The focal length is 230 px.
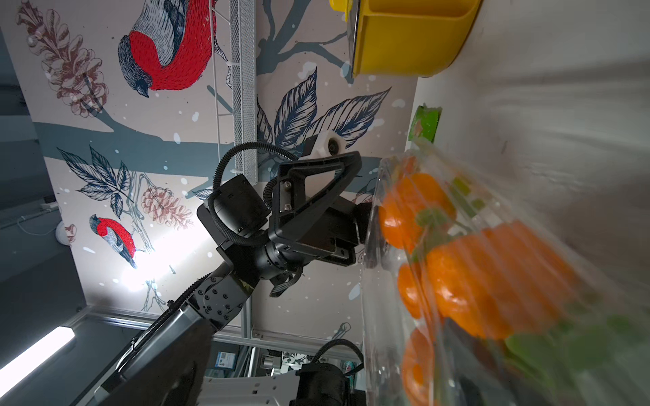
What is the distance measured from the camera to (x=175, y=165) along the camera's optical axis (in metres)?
0.600

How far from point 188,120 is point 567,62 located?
0.645 meters

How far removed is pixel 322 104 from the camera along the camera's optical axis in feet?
1.685

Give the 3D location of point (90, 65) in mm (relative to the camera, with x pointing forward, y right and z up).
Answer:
(536, -547, 297)

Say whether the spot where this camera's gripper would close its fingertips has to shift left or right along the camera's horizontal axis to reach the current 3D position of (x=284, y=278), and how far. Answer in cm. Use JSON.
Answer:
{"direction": "left", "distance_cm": 4.7}

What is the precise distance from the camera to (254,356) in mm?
880

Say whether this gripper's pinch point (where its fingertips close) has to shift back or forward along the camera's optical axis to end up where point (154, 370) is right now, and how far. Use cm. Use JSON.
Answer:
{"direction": "back", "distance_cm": 2.8}

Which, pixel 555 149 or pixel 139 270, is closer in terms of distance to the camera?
pixel 555 149

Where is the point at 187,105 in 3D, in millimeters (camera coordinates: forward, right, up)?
(545, -325, 212)

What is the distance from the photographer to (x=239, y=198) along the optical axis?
0.263m

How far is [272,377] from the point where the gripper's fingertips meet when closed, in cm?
34.9

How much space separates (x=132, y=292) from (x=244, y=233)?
0.776 m

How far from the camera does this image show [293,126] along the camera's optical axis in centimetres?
53.6

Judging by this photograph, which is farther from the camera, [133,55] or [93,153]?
[93,153]

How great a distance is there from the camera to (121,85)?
1.788 ft

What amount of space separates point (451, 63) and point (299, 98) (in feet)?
1.053

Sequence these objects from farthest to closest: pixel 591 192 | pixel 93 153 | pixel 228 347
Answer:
pixel 228 347, pixel 93 153, pixel 591 192

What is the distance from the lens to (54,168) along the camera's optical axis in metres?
0.635

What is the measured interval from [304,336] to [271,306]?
14.8 centimetres

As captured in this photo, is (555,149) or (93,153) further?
(93,153)

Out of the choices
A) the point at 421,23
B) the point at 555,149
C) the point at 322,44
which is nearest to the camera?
the point at 555,149

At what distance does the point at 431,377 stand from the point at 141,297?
0.964m

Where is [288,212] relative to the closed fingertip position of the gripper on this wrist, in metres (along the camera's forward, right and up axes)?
(0.084, -0.028, 0.041)

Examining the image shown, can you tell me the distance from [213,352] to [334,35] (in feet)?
3.367

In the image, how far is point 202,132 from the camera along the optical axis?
56.3cm

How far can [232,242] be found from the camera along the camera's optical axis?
0.907ft

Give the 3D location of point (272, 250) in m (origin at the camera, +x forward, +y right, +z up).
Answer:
(0.254, -0.057, -0.052)
